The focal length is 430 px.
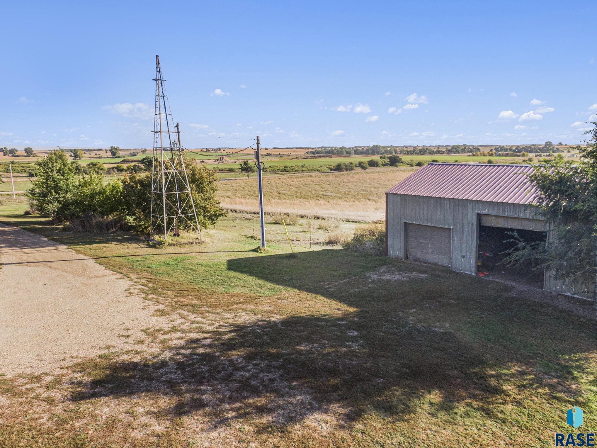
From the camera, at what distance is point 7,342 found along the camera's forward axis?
10.5m

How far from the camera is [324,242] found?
26.0 meters

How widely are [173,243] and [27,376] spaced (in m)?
15.5

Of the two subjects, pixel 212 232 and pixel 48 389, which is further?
pixel 212 232

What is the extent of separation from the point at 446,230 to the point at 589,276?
6.49 m

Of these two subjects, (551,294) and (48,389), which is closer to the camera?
(48,389)

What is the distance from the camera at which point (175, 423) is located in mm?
6944

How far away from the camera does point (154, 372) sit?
28.6ft

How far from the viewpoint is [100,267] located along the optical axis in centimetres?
1862

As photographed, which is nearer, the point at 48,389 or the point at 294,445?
the point at 294,445

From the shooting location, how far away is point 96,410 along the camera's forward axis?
7334mm

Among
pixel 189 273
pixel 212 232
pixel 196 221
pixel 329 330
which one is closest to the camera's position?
pixel 329 330

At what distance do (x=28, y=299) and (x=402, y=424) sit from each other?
41.9ft

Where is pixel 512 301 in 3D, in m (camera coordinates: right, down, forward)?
(6.93, 2.51, 13.81)

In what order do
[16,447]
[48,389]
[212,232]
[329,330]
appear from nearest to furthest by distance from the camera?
[16,447] → [48,389] → [329,330] → [212,232]

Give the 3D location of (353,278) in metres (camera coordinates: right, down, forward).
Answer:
(2.17, 2.17, 16.97)

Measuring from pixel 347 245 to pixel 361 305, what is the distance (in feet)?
32.7

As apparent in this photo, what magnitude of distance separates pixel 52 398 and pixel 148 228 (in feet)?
60.3

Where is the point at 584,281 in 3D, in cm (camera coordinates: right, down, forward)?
(814, 163, 1214)

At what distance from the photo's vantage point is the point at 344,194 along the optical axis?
2458 inches

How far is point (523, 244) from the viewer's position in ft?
41.7

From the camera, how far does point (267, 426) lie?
274 inches

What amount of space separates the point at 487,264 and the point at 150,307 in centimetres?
1362
